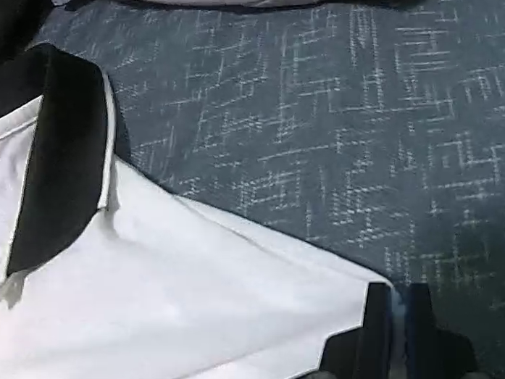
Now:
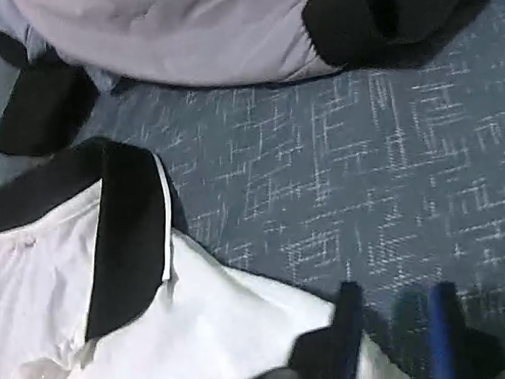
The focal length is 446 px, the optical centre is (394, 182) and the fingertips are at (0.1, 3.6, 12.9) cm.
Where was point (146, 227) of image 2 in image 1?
[85, 151]
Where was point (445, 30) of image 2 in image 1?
out of view
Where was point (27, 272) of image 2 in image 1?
out of view
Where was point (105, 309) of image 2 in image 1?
[31, 240]
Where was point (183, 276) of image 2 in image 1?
[121, 208]
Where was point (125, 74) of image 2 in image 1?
out of view
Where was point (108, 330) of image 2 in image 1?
[33, 264]
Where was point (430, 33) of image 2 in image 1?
out of view
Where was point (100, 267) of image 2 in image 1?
[30, 193]
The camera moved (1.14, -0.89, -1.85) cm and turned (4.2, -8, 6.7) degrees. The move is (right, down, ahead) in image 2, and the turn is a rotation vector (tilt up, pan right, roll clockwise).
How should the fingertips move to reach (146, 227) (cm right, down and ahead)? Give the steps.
Same point in image 1: (85, 151)
Lens distortion: too large to triangulate
Depth by eye ≈ 18.9 cm
Right of the camera ≈ -11.9 cm
Down from the camera ≈ 2.2 cm
From the fingertips = (right, down, depth) − fingertips = (-11.9, 2.2, 18.9) − (0.1, 3.6, 12.9) = (-12.0, -1.4, 6.0) cm
If I closed now, would that point be between the fingertips? no
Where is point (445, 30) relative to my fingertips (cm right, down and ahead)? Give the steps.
Same point in image 1: out of view, so can't triangulate
Depth by eye ≈ 20.7 cm
Right of the camera ≈ 2.5 cm
Down from the camera ≈ -7.4 cm
From the fingertips = (right, down, depth) − fingertips = (2.5, -7.4, 20.7) − (0.1, 3.6, 12.9) = (2.4, -11.0, 7.8) cm
If I closed now, would that point be between the fingertips? no
